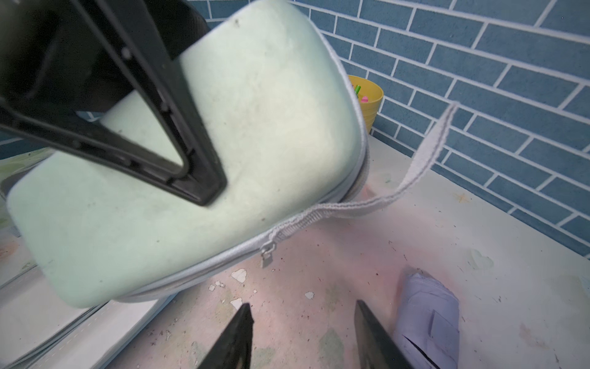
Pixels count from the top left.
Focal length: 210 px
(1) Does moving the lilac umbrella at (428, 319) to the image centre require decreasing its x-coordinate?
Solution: Yes.
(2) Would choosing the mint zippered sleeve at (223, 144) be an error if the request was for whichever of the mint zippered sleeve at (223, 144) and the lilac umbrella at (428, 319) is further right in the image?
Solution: Yes.
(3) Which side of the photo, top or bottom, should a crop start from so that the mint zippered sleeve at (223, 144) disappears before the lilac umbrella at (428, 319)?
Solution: Top.
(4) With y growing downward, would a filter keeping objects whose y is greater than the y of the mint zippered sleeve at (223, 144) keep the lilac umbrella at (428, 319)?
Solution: Yes.
